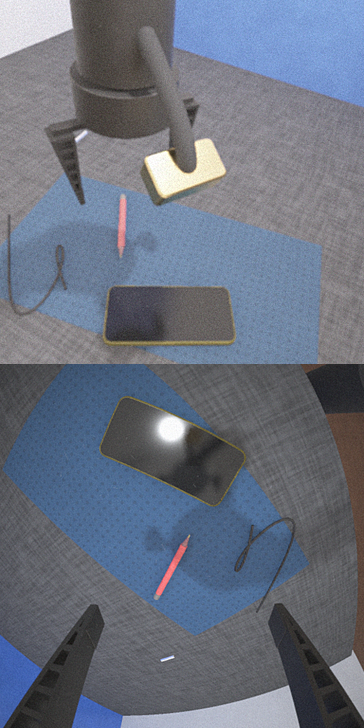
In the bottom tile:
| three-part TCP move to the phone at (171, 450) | left 0.015 m, then up 0.075 m, then forward 0.149 m |
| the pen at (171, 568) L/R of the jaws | left |
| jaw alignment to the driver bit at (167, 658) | left 0.031 m, then down 0.298 m |
